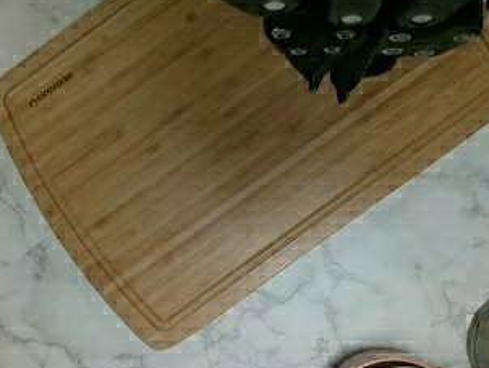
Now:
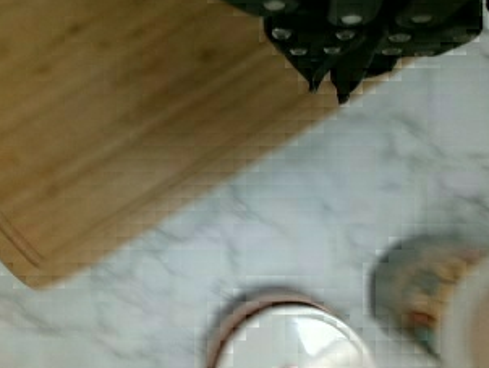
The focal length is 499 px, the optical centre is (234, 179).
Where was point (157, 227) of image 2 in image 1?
[260, 290]
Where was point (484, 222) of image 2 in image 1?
out of view
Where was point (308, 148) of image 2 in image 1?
[397, 210]
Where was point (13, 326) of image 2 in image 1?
out of view
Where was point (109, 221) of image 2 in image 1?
[217, 284]
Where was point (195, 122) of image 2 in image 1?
[291, 191]
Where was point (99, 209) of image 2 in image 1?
[208, 274]
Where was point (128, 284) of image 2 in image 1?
[235, 342]
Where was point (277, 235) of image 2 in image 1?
[372, 293]
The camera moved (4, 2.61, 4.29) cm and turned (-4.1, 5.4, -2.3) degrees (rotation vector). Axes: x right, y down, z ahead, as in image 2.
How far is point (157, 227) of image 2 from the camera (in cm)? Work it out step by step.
Match in image 1: (260, 290)
Lens distortion: small
Corrected for the turn = (260, 290) rotated by (4.1, -5.4, 2.3) degrees = (209, 253)
Shift in x = 209 - 157 = 52 px
Pixels from centre = 209 - 234 = -25 px
Depth = (focal length · move right - pixels from centre · move ahead) / shift = (499 · 4 - (-25) · 4.29) / 52 = (1996 - (-107.25)) / 52 = 2103.25 / 52 = 40.4 cm
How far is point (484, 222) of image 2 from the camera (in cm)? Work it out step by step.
Match in image 1: out of view, so can't triangulate
Estimated depth ≈ 42.2 cm
